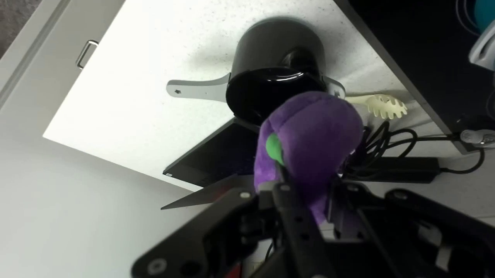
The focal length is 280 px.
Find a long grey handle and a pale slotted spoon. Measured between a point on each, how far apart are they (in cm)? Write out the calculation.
Long grey handle: at (197, 90), depth ≈ 32.7 cm
Pale slotted spoon: at (387, 106), depth ≈ 40.6 cm
Gap in the image plane ≈ 25.7 cm
Depth gap = 40.6 - 32.7 = 7.9 cm
Straight-line distance = sqrt(gap in the image plane^2 + depth gap^2) = sqrt(25.7^2 + 7.9^2) = 26.9 cm
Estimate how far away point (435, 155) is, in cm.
52.7
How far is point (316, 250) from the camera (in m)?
0.082
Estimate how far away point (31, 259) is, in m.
0.643
